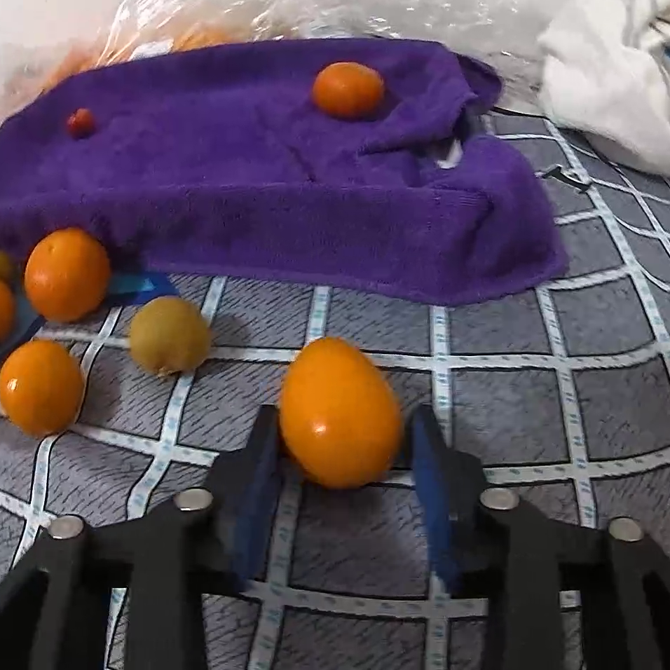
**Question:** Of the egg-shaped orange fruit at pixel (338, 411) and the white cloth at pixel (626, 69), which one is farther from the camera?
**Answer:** white cloth

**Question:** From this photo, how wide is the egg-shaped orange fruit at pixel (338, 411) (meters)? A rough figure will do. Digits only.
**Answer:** 0.03

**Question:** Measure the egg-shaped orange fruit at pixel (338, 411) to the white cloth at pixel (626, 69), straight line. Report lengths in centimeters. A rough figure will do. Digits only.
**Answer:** 25

